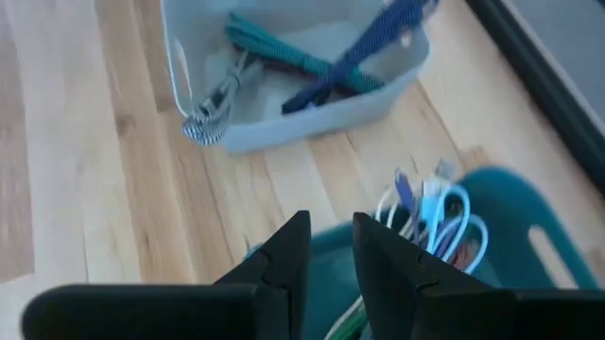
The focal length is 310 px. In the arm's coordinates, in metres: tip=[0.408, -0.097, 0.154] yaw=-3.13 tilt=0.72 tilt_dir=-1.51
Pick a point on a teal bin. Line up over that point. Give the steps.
Teal bin: pixel (507, 202)
Where the gripper would land: (323, 259)
Error right in the picture ≈ 0.124 m
Error up in the picture ≈ 0.033 m
Picture right, in the arm's axes = (cos(yaw), sin(yaw)) = (cos(-3.13), sin(-3.13)) = (-1.000, -0.012)
Picture up, in the arm's axes = (-sin(yaw), cos(yaw)) = (0.012, -1.000)
Move = error right × picture right + error up × picture up = 0.124 × (-1.000, -0.012) + 0.033 × (0.012, -1.000) = (-0.124, -0.034) m
Goal = tip + move = (0.408, -0.097) + (-0.124, -0.034) = (0.284, -0.131) m
Distance to move = √((-0.124)² + (-0.034)²) = 0.129 m
Lined up already (within 0.02 m)? 0.129 ≥ 0.02, so no
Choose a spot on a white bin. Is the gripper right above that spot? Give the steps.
White bin: pixel (319, 25)
Where the gripper would land: (323, 259)
Error right in the picture ≈ 0.000 m
Error up in the picture ≈ 0.236 m
Picture right, in the arm's axes = (cos(yaw), sin(yaw)) = (cos(-3.13), sin(-3.13)) = (-1.000, -0.012)
Picture up, in the arm's axes = (-sin(yaw), cos(yaw)) = (0.012, -1.000)
Move = error right × picture right + error up × picture up = 0.000 × (-1.000, -0.012) + 0.236 × (0.012, -1.000) = (0.003, -0.236) m
Goal = tip + move = (0.408, -0.097) + (0.003, -0.236) = (0.411, -0.333) m
Distance to move = √(0.003² + (-0.236)²) = 0.236 m
Lined up (within 0.02 m)? 0.236 ≥ 0.02, so no
